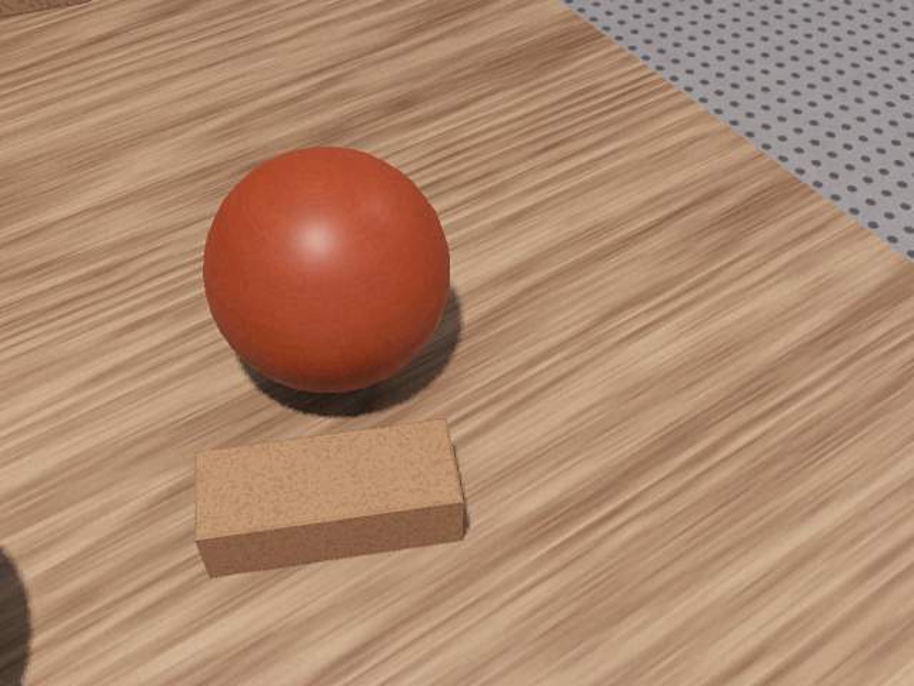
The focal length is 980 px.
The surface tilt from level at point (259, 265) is 50 deg.
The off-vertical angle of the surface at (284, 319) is 26 deg.
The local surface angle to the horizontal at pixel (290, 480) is 0 deg.
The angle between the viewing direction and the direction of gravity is 40 deg.
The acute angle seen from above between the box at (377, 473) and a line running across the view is 10 deg.
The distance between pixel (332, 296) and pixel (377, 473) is 0.05 m.
